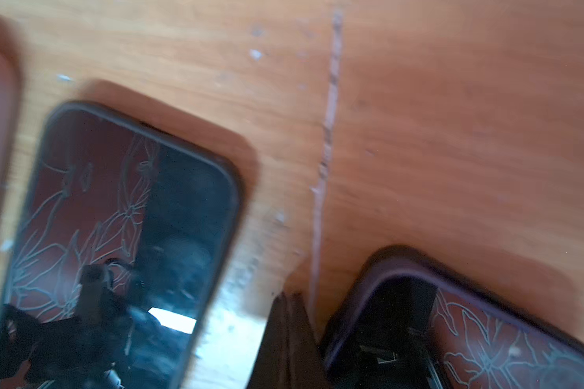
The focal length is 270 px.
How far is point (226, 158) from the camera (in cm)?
9.1
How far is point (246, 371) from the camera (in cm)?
10.0
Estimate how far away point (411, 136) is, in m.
0.085
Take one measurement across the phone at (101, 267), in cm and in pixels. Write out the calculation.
Physical span ≈ 7.5 cm
Edge pixels: (14, 246), (210, 295)
Apparent span = √((210 - 14)² + (295 - 246)²) = 202 px
